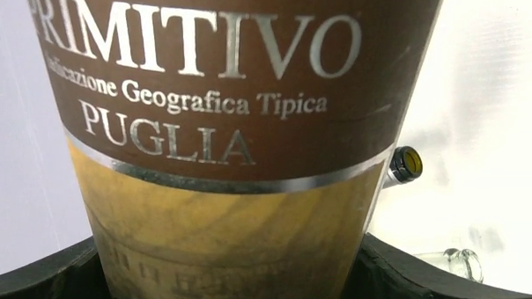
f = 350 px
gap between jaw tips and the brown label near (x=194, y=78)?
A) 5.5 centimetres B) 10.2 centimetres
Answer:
B)
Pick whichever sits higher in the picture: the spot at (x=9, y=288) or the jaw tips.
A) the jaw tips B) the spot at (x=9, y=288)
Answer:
A)
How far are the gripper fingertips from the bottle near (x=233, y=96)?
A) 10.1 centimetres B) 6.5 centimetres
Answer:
A)
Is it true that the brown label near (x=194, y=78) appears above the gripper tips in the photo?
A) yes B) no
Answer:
A)
